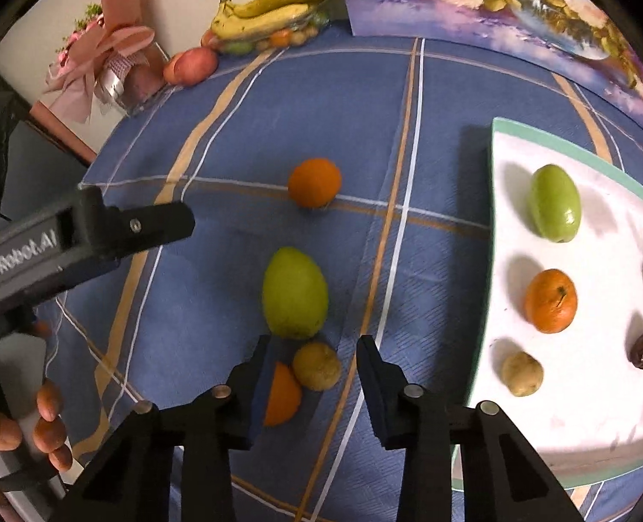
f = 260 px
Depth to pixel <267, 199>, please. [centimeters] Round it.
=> 19 centimeters
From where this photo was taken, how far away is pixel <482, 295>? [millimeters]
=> 133 millimeters
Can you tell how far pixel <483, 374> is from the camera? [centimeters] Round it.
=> 12 centimeters
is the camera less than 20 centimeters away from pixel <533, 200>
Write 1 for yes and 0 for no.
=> 1
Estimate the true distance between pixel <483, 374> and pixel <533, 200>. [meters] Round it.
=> 0.11 meters
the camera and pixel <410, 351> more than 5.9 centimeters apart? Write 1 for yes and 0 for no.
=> 1
